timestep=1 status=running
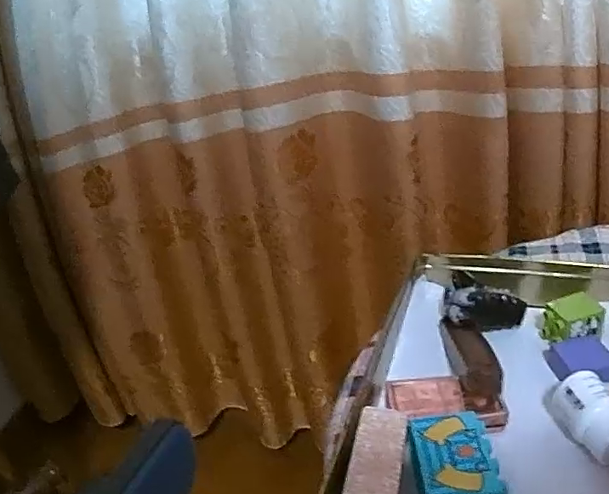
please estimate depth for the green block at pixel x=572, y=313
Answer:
35.0 cm
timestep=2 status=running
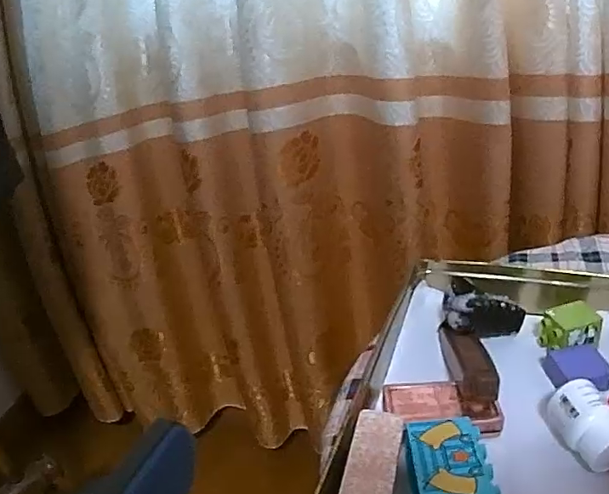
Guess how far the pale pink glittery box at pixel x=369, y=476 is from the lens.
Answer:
23.4 cm
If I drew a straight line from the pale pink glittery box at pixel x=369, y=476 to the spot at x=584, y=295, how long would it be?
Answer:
27.2 cm
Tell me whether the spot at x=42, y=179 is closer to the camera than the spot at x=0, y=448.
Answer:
no
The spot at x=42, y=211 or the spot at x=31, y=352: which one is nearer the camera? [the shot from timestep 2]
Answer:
the spot at x=42, y=211
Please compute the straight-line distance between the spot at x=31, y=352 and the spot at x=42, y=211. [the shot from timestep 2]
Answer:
41.1 cm
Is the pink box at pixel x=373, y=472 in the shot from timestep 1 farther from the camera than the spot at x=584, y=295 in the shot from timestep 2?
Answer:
no
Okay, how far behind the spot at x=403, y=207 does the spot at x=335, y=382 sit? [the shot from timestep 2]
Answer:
22.6 cm
